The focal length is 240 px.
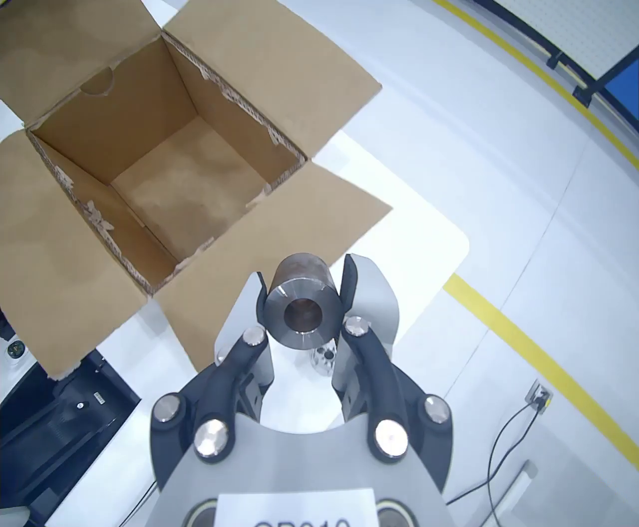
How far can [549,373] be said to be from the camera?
1.01 m

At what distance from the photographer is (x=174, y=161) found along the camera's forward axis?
0.45 metres

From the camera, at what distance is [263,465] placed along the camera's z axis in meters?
0.06

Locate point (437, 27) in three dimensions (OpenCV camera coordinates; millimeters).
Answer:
(787, -1531, 1403)

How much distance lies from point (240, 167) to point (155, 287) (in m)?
0.28

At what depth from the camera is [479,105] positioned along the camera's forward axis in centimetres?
129.3

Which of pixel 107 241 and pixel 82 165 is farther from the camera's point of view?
pixel 82 165

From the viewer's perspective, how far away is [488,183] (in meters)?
1.19

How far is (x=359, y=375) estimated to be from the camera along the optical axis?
8.6 cm

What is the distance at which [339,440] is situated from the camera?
6.8 centimetres

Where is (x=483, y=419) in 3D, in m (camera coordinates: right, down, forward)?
(0.680, 0.615, 0.939)

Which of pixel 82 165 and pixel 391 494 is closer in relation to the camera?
pixel 391 494

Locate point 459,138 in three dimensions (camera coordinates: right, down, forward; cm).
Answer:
(77.2, -67.5, 123.4)

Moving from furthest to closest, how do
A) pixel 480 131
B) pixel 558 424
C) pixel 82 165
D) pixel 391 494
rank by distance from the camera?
pixel 480 131 → pixel 558 424 → pixel 82 165 → pixel 391 494

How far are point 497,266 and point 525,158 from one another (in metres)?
0.68

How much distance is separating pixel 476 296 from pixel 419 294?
0.82m

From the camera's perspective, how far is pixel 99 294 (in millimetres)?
239

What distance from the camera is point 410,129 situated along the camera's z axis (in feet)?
4.01

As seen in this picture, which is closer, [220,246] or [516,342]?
[220,246]

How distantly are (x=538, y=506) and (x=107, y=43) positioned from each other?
6.173 ft

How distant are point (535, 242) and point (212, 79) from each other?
1.50m

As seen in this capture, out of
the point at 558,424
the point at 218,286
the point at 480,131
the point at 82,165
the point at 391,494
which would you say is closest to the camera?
the point at 391,494

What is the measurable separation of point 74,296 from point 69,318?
0.02m
